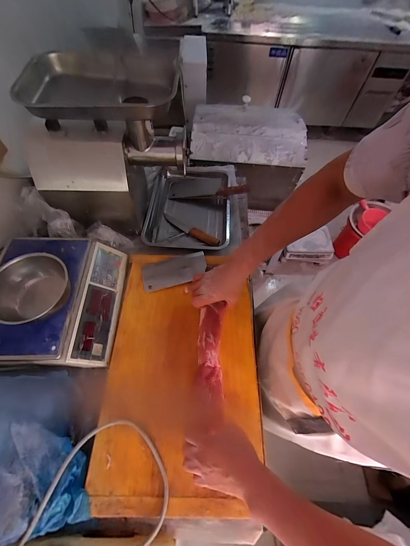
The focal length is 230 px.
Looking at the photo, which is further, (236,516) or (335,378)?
(236,516)

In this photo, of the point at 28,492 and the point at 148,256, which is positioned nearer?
the point at 28,492

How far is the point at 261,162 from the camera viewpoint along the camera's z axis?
3.515 ft

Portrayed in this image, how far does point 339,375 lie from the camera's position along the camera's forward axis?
256 mm

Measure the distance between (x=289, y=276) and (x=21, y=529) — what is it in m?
1.77

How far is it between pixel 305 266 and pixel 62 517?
6.026 feet

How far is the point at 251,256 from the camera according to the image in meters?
0.50

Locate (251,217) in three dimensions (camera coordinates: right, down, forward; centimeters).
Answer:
(26.4, -31.7, 130.9)

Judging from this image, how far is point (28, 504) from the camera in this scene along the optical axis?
1.306 feet

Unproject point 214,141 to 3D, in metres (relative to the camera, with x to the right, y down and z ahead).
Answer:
(0.042, -0.601, 1.058)

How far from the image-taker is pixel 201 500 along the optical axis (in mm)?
446

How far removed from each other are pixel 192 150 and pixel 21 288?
0.87 meters

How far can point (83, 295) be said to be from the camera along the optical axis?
59.7 cm

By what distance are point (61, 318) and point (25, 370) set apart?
0.397 ft

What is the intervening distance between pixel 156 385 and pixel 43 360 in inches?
9.94

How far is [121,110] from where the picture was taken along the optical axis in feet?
1.50

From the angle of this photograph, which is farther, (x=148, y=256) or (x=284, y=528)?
(x=148, y=256)

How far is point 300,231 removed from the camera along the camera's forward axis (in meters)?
0.47

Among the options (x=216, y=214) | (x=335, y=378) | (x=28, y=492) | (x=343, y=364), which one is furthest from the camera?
(x=216, y=214)

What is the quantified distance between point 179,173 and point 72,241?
512 mm

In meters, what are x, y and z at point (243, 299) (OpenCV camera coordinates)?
(0.107, 0.074, 0.643)

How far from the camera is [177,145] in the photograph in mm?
619

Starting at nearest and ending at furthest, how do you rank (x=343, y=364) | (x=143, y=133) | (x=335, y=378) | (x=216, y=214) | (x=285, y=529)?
(x=343, y=364), (x=335, y=378), (x=285, y=529), (x=143, y=133), (x=216, y=214)
